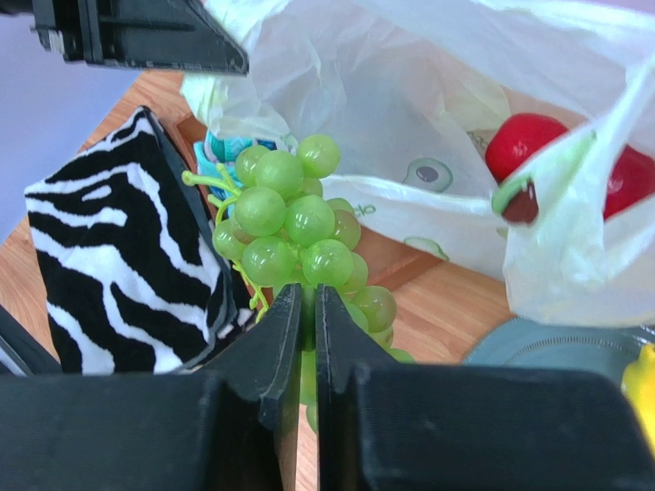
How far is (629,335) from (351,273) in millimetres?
342

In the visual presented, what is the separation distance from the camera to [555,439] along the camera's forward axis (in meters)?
0.031

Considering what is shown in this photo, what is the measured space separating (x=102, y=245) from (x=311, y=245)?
1.554 feet

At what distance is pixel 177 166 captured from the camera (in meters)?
0.569

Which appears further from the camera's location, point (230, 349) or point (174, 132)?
point (174, 132)

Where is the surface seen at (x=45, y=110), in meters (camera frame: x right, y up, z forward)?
(-0.436, 0.209, 0.652)

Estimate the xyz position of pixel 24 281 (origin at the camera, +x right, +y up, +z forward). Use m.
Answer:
(-0.432, -0.052, 0.602)

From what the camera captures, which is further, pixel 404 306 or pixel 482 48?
pixel 404 306

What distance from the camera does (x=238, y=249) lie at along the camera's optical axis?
16.4 centimetres

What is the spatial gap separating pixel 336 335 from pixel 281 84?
0.230m

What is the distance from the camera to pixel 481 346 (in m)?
0.406

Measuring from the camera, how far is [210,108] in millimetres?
265

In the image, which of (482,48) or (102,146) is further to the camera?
(102,146)

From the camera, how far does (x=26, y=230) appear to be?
2.098 ft

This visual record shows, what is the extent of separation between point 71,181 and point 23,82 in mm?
160

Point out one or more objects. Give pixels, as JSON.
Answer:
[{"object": "bag", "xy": [450, 93]}]

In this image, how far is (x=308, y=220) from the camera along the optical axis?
157 millimetres

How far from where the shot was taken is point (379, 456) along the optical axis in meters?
0.031
